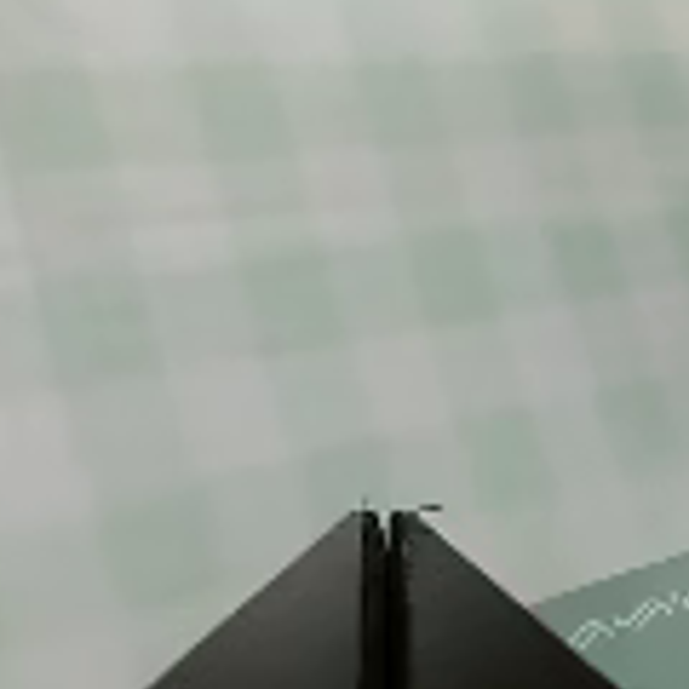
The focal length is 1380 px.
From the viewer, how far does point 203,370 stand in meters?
0.498

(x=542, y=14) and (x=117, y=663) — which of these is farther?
(x=542, y=14)

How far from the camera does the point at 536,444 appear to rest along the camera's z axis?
0.564 meters

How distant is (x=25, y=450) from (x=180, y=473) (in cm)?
5.5

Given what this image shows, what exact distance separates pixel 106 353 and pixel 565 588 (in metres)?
0.208

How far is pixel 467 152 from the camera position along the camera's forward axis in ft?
1.933

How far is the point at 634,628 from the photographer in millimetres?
563

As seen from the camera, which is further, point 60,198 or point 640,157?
point 640,157

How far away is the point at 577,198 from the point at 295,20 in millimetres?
150

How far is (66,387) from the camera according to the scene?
470 millimetres

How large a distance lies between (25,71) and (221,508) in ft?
0.556

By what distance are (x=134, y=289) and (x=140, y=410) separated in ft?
0.144

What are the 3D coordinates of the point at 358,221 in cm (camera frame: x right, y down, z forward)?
(0.6, -4.9, 55.0)

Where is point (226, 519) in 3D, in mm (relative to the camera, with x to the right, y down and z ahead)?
(-41, 61, 486)

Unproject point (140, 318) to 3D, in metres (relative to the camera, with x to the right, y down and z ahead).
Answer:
(-0.072, -0.009, 0.491)

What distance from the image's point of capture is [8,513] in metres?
0.448

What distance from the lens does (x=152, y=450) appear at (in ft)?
1.572

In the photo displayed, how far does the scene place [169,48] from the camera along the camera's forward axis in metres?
0.528

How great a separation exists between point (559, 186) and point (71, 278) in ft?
0.767

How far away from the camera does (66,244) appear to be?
48.4 centimetres

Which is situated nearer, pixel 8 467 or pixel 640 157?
pixel 8 467
